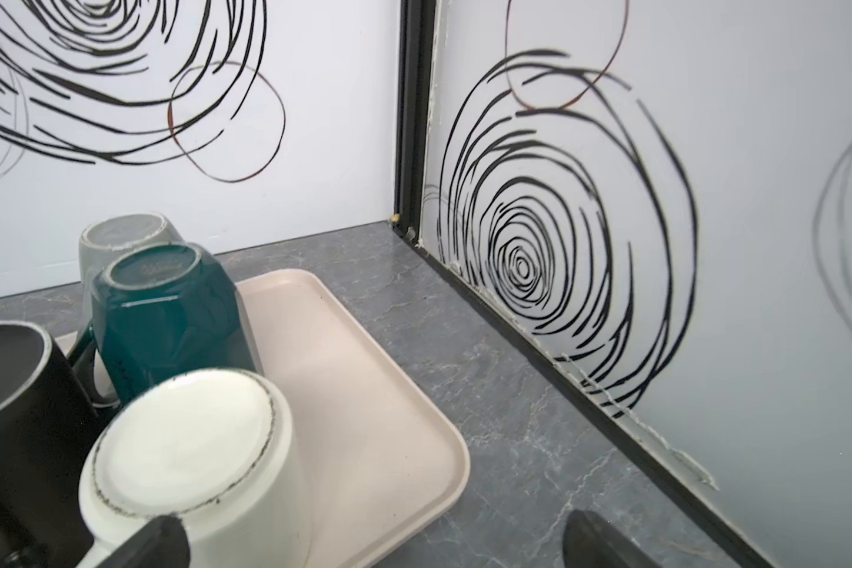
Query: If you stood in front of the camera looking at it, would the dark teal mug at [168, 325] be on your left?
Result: no
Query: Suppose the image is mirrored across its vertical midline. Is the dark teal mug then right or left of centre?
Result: right
